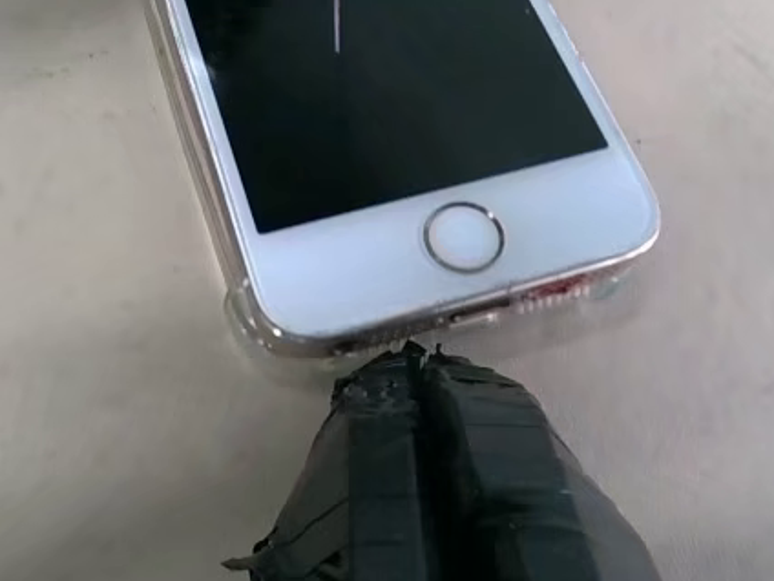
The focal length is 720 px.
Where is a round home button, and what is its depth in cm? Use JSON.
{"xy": [466, 236], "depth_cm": 10.0}
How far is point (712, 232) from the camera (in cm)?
11.6
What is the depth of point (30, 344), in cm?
10.3
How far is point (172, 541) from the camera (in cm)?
9.4
